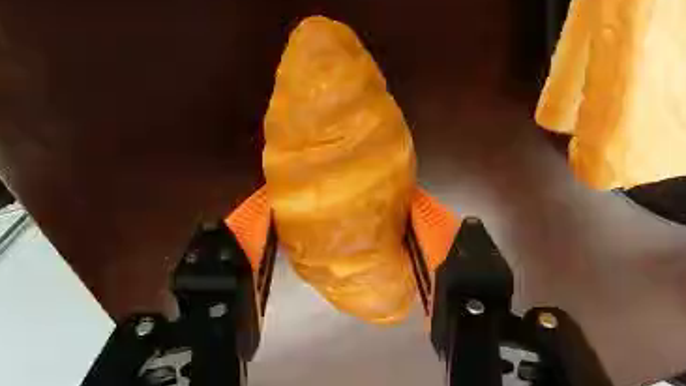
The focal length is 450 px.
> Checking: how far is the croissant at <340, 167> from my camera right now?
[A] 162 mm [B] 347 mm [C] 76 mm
[A] 162 mm
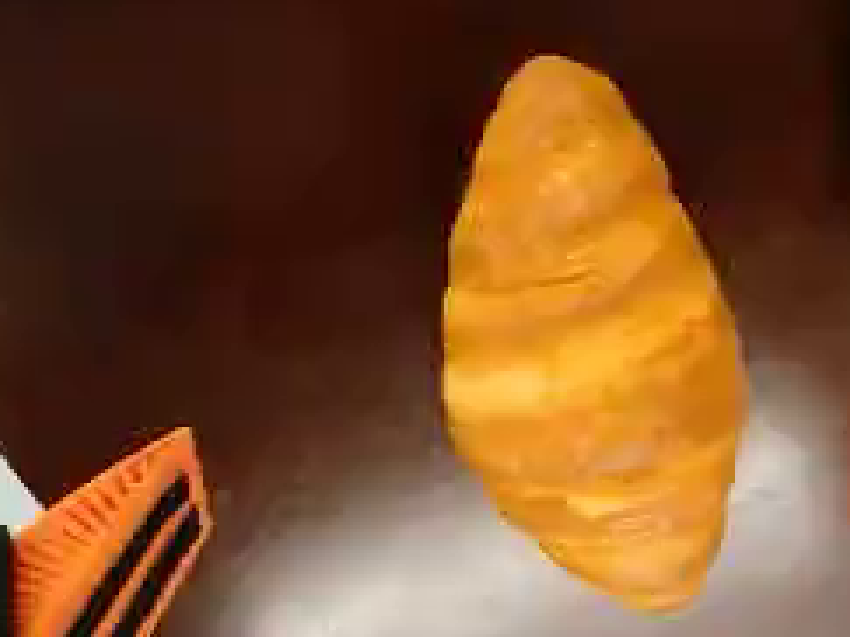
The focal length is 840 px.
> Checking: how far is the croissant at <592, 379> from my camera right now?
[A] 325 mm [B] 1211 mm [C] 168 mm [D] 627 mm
[C] 168 mm
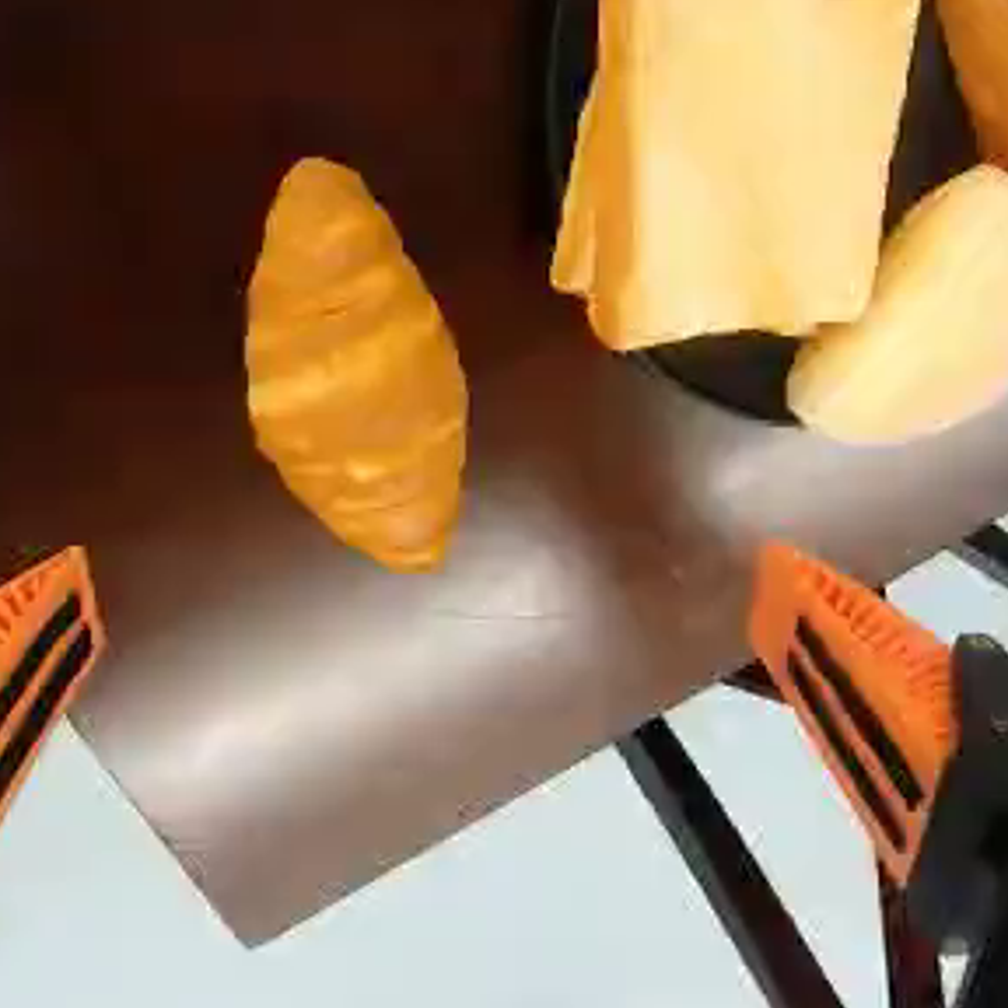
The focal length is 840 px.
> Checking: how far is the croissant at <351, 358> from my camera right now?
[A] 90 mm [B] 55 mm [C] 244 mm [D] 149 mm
[C] 244 mm
